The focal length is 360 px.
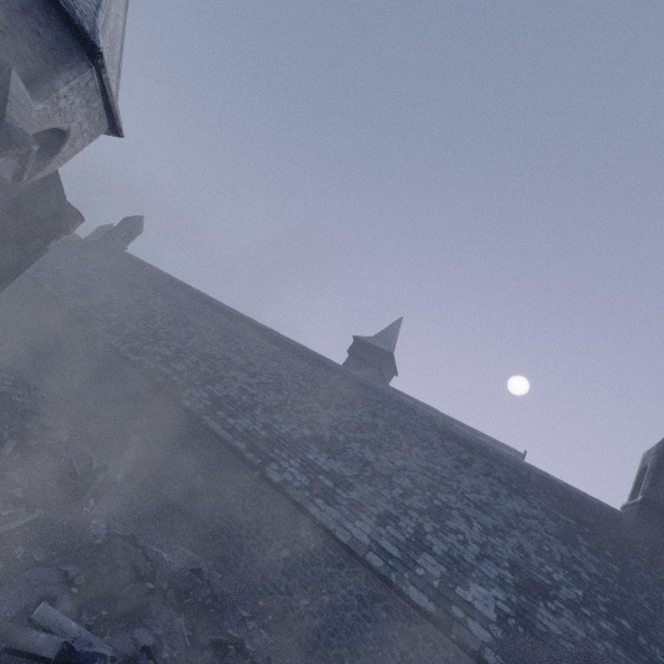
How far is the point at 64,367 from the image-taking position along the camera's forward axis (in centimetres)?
1676

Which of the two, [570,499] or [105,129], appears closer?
[105,129]

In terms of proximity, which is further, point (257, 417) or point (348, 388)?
point (348, 388)

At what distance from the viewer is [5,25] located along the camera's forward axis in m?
5.79

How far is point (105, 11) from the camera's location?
726cm

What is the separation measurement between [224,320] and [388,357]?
15.2 m

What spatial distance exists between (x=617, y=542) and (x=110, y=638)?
47.8 feet

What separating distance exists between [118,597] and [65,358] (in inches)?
594

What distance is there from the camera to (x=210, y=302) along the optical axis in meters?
25.7

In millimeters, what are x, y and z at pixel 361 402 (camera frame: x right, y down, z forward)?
(1384, 3327, 17078)

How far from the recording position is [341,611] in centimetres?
901

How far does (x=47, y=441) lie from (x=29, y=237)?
575 cm

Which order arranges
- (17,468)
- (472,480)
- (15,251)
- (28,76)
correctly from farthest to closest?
(472,480) → (15,251) → (17,468) → (28,76)

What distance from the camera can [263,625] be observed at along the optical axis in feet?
29.7

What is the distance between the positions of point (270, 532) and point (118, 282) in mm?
21450

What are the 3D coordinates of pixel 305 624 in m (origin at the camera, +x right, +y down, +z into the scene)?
(-0.67, 7.33, 9.08)

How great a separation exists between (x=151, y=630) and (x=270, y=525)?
5109 millimetres

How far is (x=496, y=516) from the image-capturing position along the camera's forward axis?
1189 cm

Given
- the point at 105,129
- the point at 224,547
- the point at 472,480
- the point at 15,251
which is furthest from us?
the point at 472,480

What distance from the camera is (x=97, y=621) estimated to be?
208 inches

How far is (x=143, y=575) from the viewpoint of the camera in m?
6.39

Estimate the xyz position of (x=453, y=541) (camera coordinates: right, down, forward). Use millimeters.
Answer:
(3505, 6054, 10541)

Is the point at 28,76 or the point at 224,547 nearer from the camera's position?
the point at 28,76
